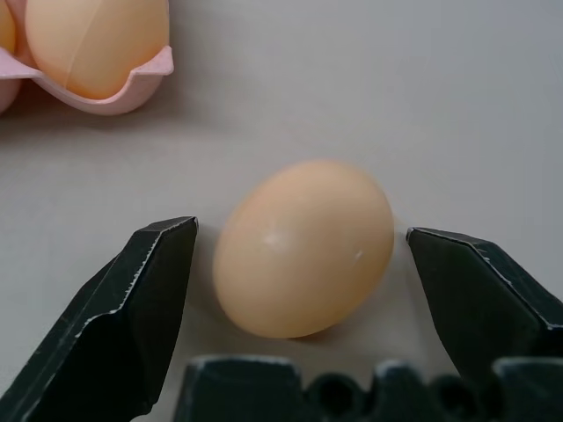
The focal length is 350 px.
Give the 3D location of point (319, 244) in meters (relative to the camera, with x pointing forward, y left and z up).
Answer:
(0.080, -0.010, -0.008)

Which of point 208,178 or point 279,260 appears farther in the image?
point 208,178

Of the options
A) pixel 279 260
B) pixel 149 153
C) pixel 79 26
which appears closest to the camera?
pixel 279 260

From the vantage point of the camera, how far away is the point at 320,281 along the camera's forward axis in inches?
3.16

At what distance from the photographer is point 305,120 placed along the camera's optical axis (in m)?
0.139

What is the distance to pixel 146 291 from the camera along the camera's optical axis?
0.064 metres

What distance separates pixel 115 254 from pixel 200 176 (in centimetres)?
3.8

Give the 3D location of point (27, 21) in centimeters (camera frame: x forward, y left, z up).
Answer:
(10.7, 7.8, 5.8)

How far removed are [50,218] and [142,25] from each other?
69 mm

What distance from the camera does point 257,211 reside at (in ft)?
0.279

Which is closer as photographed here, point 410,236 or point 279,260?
point 279,260

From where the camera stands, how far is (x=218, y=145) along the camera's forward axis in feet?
0.425

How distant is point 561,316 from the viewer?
0.058 metres

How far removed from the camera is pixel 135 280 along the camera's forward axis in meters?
0.061

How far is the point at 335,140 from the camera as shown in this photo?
135 mm

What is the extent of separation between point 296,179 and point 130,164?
2.62 inches

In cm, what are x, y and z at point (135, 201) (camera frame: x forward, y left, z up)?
(11.5, 4.7, 0.2)

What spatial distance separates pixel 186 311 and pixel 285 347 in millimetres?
30

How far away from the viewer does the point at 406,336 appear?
0.096 m

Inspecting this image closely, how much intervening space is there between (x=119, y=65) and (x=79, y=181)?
41 millimetres

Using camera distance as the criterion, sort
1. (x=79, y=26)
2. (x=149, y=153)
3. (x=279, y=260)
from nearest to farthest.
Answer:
1. (x=279, y=260)
2. (x=79, y=26)
3. (x=149, y=153)
